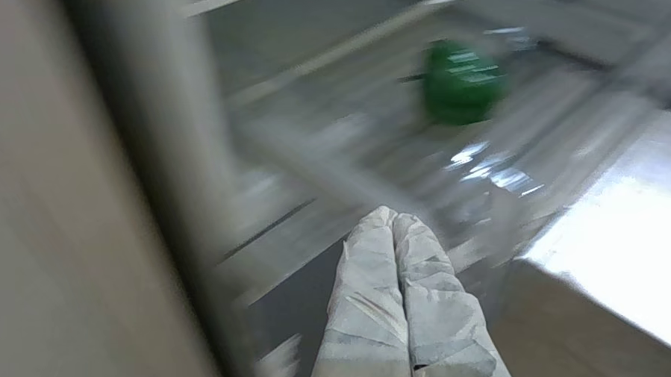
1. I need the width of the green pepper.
8.4cm
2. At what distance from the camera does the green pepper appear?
51.4cm
